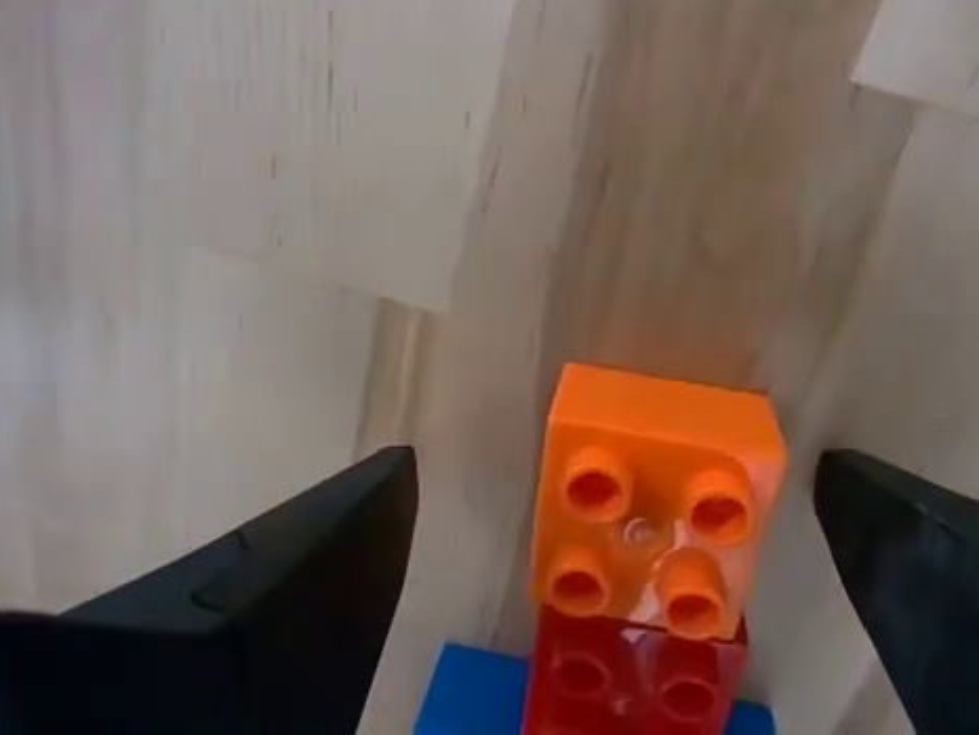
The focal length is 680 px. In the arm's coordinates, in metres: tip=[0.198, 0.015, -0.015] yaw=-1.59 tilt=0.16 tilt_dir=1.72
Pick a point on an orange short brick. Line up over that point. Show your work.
Orange short brick: at (657, 493)
Where the gripper would land: (629, 480)
Gap right in the picture: about 0.005 m
Gap up in the picture: about 0.009 m
Picture right, in the arm's axes = (cos(yaw), sin(yaw)) = (cos(-1.59), sin(-1.59)) = (-0.019, -1.000)
Picture up, in the arm's axes = (-sin(yaw), cos(yaw)) = (1.000, -0.019)
Move = gap right * picture right + gap up * picture up = 0.005 * (-0.019, -1.000) + 0.009 * (1.000, -0.019) = (0.009, -0.005) m
Goal = tip + move = (0.198, 0.015) + (0.009, -0.005) = (0.207, 0.010) m
Distance to move = sqrt(0.009^2 + (-0.005)^2) = 0.010 m
Lined up to begin with (within 0.02 m)? 0.010 < 0.02, so yes
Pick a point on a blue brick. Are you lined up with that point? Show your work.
Blue brick: at (468, 696)
Where the gripper would land: (629, 480)
Gap right in the picture: about -0.027 m
Gap up in the picture: about -0.044 m
Picture right, in the arm's axes = (cos(yaw), sin(yaw)) = (cos(-1.59), sin(-1.59)) = (-0.019, -1.000)
Picture up, in the arm's axes = (-sin(yaw), cos(yaw)) = (1.000, -0.019)
Move = gap right * picture right + gap up * picture up = -0.027 * (-0.019, -1.000) + (-0.044) * (1.000, -0.019) = (-0.043, 0.028) m
Goal = tip + move = (0.198, 0.015) + (-0.043, 0.028) = (0.155, 0.043) m
Distance to move = sqrt((-0.043)^2 + 0.028^2) = 0.051 m
Lined up (within 0.02 m)? 0.051 >= 0.02, so no
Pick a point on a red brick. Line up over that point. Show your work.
Red brick: at (638, 672)
Where the gripper would land: (629, 480)
Gap right in the picture: about 0.003 m
Gap up in the picture: about -0.023 m
Picture right, in the arm's axes = (cos(yaw), sin(yaw)) = (cos(-1.59), sin(-1.59)) = (-0.019, -1.000)
Picture up, in the arm's axes = (-sin(yaw), cos(yaw)) = (1.000, -0.019)
Move = gap right * picture right + gap up * picture up = 0.003 * (-0.019, -1.000) + (-0.023) * (1.000, -0.019) = (-0.023, -0.003) m
Goal = tip + move = (0.198, 0.015) + (-0.023, -0.003) = (0.175, 0.012) m
Distance to move = sqrt((-0.023)^2 + (-0.003)^2) = 0.023 m
Lined up to begin with (within 0.02 m)? 0.023 >= 0.02, so no
